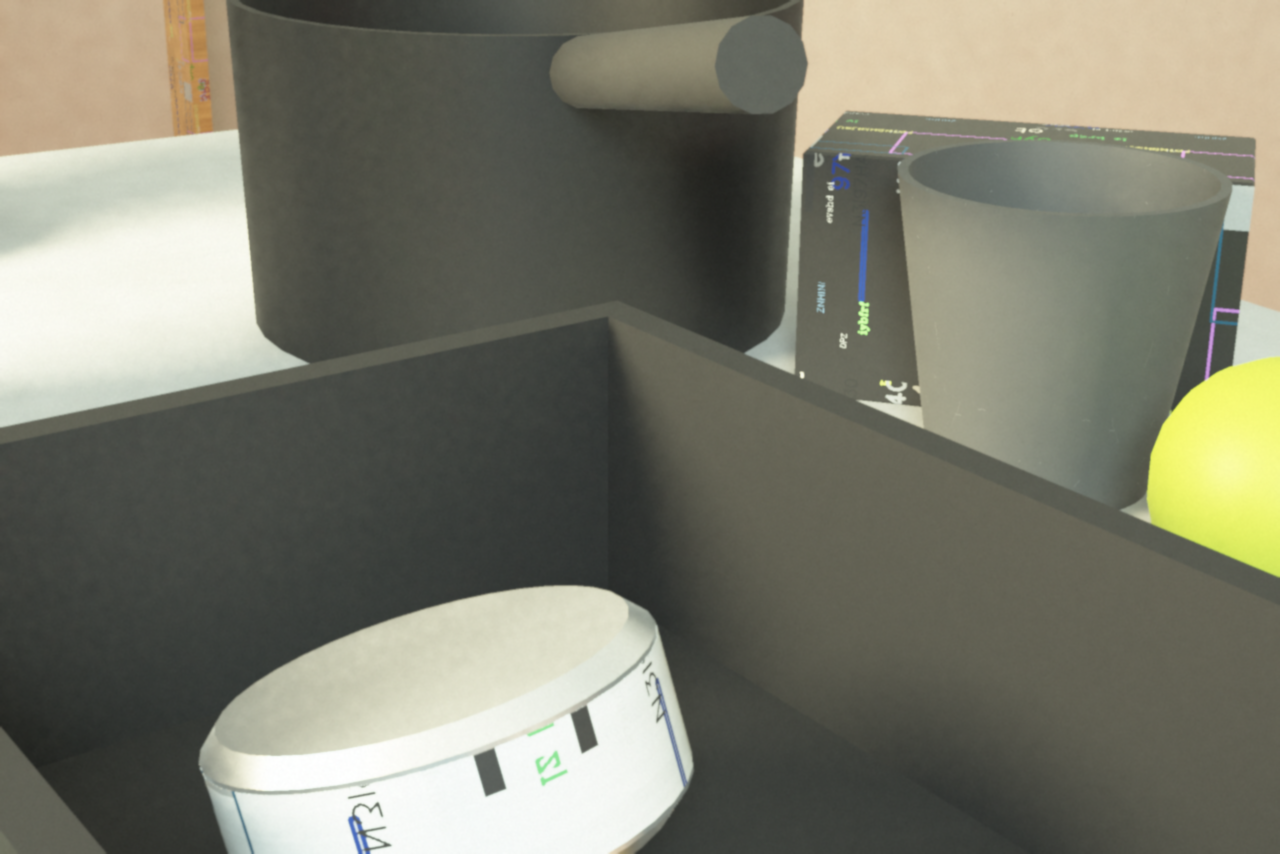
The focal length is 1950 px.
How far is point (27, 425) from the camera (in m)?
0.39
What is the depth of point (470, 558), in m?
0.46
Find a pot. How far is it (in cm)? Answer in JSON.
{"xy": [514, 164], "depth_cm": 60.2}
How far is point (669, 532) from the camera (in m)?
0.46
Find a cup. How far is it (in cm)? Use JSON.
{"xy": [1057, 300], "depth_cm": 50.6}
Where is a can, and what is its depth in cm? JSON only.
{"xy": [460, 735], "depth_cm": 31.4}
